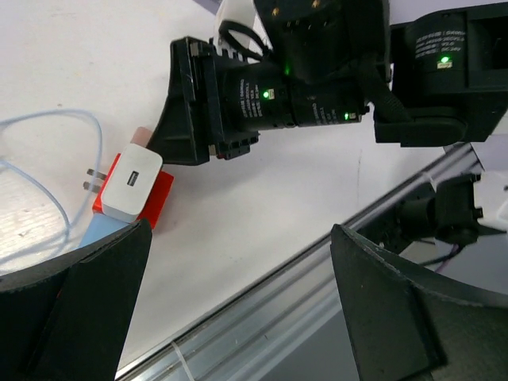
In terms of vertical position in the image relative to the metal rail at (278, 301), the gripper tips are further up.
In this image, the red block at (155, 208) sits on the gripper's left.
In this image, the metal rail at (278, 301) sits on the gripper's right.
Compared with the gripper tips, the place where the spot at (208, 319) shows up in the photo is lower.
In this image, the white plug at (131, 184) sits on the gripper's left.
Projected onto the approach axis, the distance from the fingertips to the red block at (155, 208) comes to 9.8 cm.
